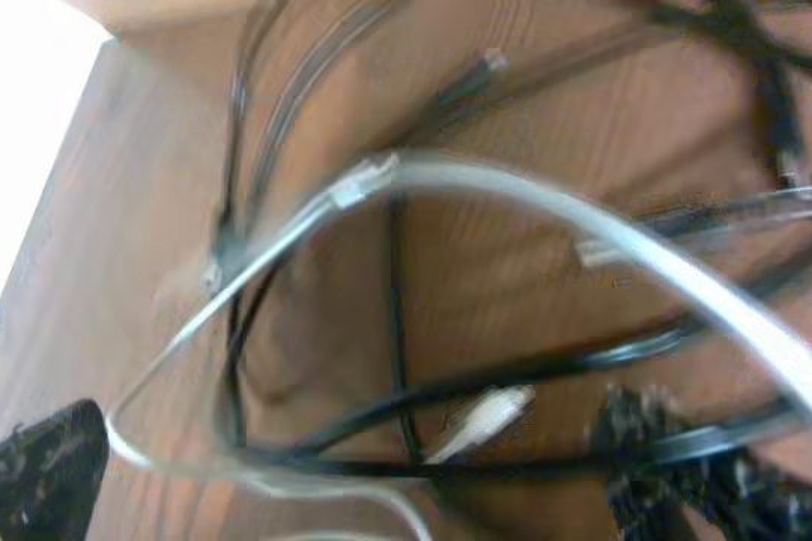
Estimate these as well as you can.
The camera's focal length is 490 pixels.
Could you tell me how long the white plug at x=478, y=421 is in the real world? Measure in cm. I make the white plug at x=478, y=421 about 4.2 cm.
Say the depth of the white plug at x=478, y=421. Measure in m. I'd say 0.158 m.
